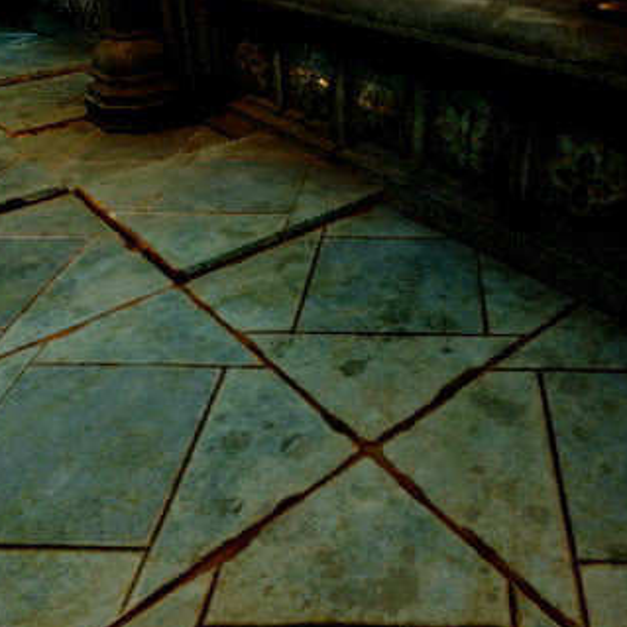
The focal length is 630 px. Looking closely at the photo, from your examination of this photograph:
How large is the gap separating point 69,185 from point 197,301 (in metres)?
1.18

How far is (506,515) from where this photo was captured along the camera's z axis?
1.32 m

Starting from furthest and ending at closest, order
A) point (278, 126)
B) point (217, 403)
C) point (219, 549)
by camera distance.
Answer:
1. point (278, 126)
2. point (217, 403)
3. point (219, 549)

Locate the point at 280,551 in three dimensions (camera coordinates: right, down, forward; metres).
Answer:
(-0.06, 0.46, 1.29)

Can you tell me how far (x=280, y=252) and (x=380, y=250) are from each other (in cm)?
35

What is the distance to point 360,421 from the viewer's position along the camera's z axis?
5.08 feet

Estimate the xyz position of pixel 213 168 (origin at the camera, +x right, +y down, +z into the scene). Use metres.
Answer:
(-0.43, -0.64, 2.72)

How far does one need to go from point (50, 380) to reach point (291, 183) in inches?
49.4

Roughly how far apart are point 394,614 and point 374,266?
1167mm

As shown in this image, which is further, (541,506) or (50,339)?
(50,339)

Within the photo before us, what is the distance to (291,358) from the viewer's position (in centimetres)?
175

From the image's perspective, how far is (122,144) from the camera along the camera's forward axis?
3.16m

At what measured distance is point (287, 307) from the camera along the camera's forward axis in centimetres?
194

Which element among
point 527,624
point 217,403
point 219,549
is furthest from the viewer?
point 217,403

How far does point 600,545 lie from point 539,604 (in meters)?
0.19

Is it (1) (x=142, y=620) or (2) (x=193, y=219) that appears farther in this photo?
(2) (x=193, y=219)

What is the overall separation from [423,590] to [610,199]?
1222 millimetres

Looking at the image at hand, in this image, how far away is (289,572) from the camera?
1.25 meters

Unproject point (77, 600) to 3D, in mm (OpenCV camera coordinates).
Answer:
(-428, 521, 1234)

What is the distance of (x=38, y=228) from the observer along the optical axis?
2407 millimetres

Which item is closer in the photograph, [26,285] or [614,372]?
[614,372]

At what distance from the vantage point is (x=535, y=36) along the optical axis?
1635mm

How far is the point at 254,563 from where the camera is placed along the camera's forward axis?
1270mm
